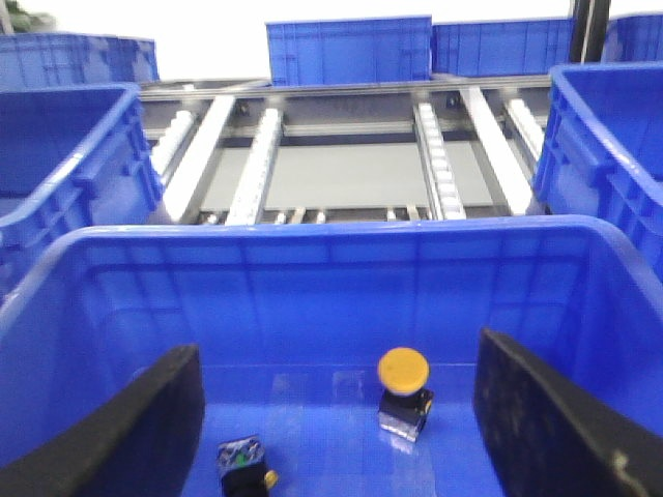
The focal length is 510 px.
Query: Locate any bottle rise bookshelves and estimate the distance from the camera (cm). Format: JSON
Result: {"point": null, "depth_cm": null}
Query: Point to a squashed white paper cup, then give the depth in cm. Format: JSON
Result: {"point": null, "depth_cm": null}
Query: Is a crate visible? Format: JSON
Result: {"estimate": true}
